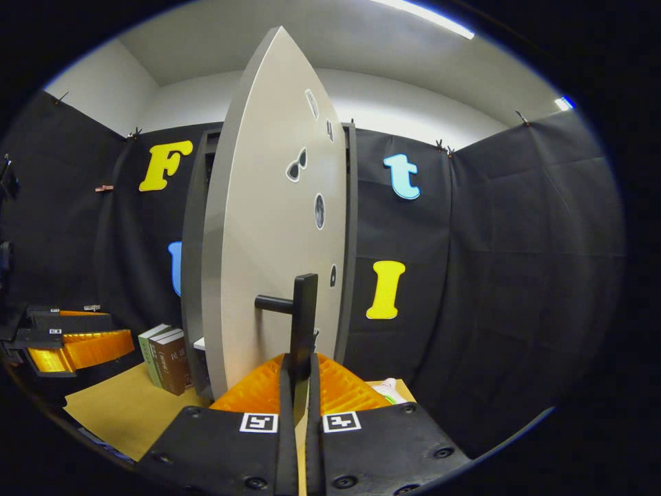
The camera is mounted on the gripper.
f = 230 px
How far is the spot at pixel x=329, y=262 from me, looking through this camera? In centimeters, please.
That's 34.1 centimeters.
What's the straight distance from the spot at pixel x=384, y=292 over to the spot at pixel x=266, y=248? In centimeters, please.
roughly 95.0 centimeters
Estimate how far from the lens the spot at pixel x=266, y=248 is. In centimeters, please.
Looks like 15.4 centimeters.
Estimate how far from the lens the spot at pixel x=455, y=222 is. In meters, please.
That's 1.055 meters.
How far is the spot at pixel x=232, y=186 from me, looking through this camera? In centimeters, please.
The depth is 11.5 centimeters.
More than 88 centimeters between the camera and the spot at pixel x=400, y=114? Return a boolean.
true
